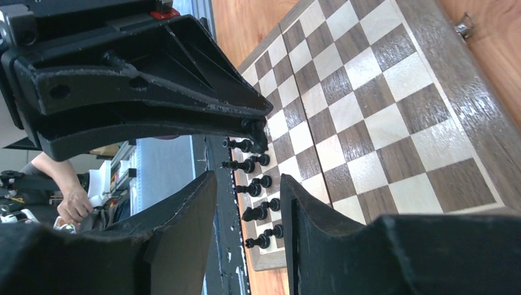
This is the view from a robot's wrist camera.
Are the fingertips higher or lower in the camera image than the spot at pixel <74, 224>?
higher
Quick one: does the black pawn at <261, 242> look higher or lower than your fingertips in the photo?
lower
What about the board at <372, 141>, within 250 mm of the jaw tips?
yes
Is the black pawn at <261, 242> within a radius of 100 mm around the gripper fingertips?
no
